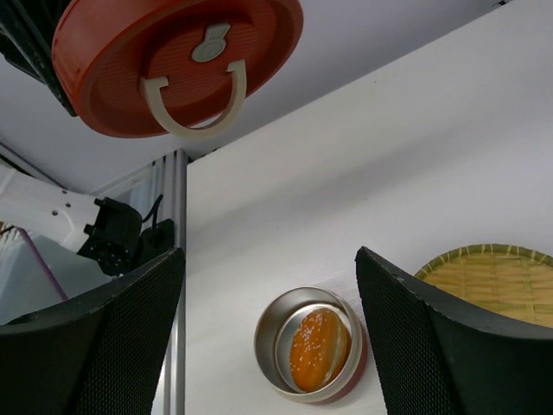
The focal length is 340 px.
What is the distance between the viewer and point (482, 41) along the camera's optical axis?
54.6 centimetres

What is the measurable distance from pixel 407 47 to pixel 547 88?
0.292m

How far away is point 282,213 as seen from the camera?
524 mm

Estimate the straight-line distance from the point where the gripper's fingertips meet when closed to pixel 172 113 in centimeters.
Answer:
9.3

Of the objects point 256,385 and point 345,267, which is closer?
point 256,385

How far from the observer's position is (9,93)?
60.9cm

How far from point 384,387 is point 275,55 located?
0.165 m

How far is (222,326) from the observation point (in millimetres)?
456

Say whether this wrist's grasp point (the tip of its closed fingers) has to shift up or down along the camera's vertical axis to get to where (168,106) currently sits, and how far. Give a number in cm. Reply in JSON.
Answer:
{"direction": "up", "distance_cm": 7.4}

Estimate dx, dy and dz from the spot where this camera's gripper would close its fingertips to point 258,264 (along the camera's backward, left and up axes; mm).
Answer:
(-339, 22, -58)

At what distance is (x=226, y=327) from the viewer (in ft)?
1.483

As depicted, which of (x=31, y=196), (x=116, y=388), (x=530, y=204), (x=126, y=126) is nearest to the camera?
(x=116, y=388)

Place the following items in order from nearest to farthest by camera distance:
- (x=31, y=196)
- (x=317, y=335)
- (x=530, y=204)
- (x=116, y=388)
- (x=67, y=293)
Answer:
(x=116, y=388), (x=317, y=335), (x=530, y=204), (x=31, y=196), (x=67, y=293)

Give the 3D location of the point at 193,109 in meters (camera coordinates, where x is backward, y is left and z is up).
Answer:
(-0.188, 0.046, 0.056)

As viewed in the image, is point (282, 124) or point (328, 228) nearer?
point (328, 228)

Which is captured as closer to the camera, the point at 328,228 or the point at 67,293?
the point at 328,228

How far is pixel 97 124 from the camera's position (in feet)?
0.513

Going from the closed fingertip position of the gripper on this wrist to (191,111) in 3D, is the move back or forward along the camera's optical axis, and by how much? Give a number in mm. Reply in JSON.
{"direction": "forward", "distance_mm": 39}

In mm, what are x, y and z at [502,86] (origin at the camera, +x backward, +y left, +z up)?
(-479, -324, 178)

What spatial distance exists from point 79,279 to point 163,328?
2.091 ft

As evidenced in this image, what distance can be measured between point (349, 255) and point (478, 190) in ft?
0.572

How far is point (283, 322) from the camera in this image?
0.402 metres

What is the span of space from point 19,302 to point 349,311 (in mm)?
702

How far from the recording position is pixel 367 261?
0.427 ft

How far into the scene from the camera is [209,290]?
0.502 metres

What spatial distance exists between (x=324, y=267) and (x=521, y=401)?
0.389 meters

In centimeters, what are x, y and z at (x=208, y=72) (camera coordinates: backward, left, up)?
(-16.4, 3.3, 6.7)
